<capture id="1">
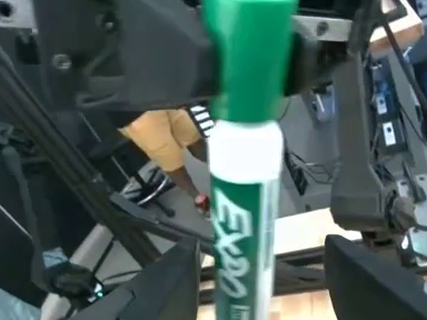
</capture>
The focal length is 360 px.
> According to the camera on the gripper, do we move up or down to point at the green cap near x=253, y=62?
Up.
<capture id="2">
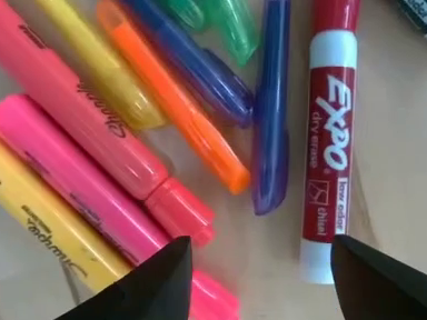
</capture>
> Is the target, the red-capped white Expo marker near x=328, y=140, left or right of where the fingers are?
Right.
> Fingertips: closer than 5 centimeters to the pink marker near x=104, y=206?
No.
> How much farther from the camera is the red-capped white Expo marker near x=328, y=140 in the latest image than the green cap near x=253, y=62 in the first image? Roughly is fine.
6 centimeters.
